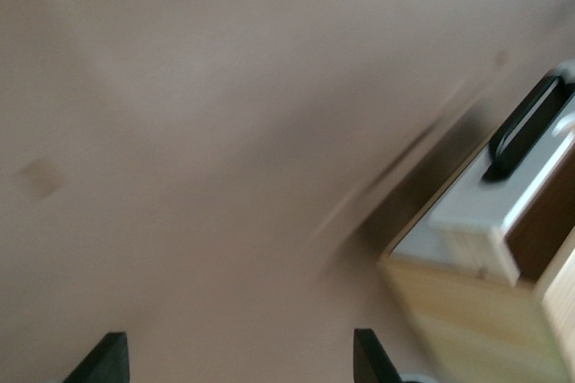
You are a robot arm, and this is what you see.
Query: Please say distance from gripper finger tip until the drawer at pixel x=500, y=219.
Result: Approximately 0.290 metres.
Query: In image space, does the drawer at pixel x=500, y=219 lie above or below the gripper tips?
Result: Above.
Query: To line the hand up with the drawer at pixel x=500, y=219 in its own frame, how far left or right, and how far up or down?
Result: 0.223 metres right, 0.023 metres up.
